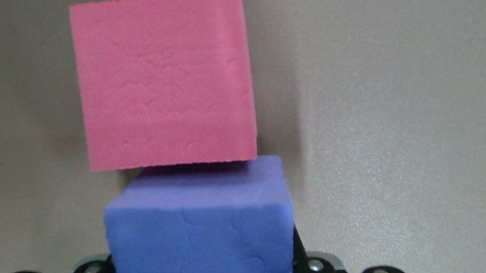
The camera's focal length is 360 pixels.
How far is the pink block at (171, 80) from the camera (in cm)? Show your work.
Physical size: about 5.8 cm
Edge pixels: (81, 91), (249, 72)
Size in pixels = sqrt((249 - 81)^2 + (91 - 72)^2) = 169 px
Distance from the camera = focal length * physical size / size in pixels = 360 * 5.8 / 169 = 12.4 cm
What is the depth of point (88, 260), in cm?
12.0
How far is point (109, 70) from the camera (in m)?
0.122
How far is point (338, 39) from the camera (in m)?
0.176
